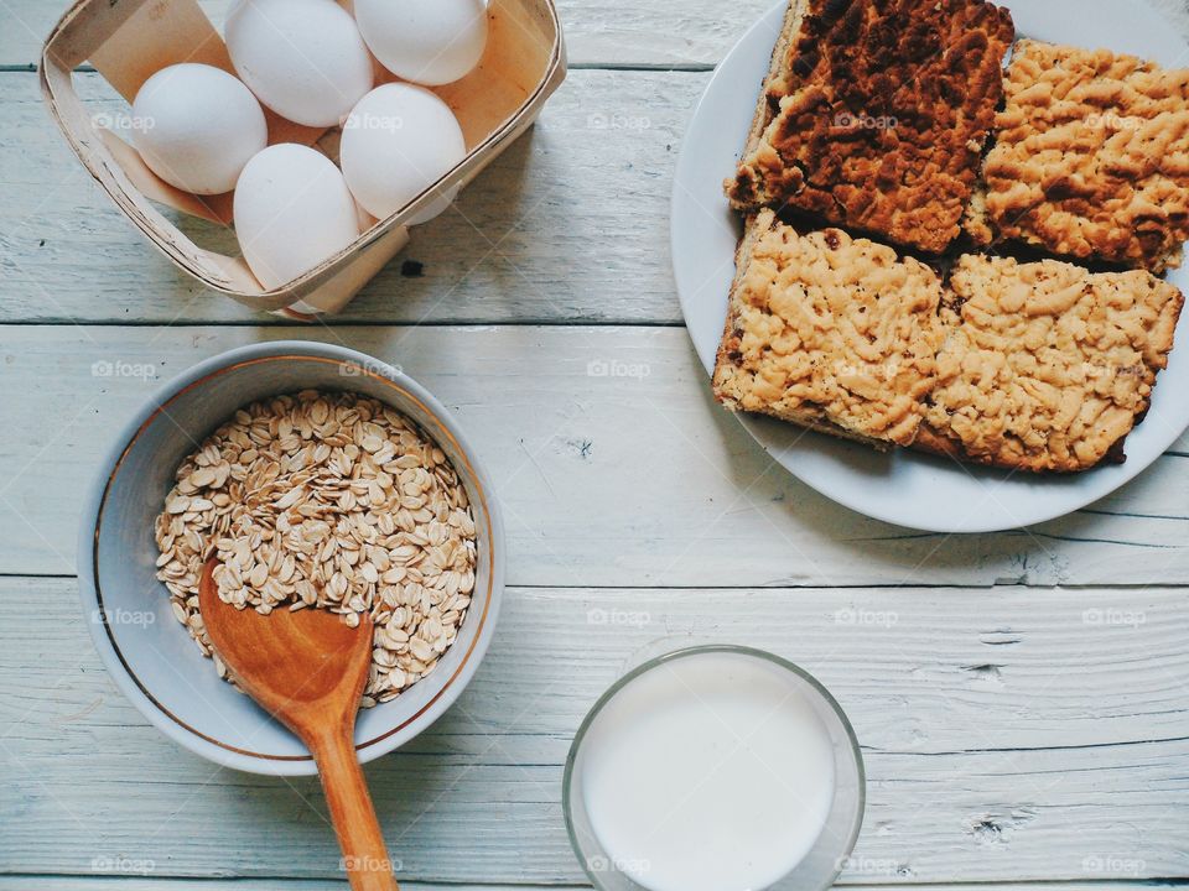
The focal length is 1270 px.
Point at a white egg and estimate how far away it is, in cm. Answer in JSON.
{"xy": [291, 213], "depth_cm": 44.0}
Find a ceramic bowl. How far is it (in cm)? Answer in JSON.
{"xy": [145, 599], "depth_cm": 44.2}
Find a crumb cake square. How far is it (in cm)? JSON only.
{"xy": [1047, 361], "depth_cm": 46.4}
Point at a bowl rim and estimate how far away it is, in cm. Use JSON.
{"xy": [110, 474], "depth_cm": 42.8}
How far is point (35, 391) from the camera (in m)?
0.499
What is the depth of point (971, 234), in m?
0.475
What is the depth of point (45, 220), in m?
0.498
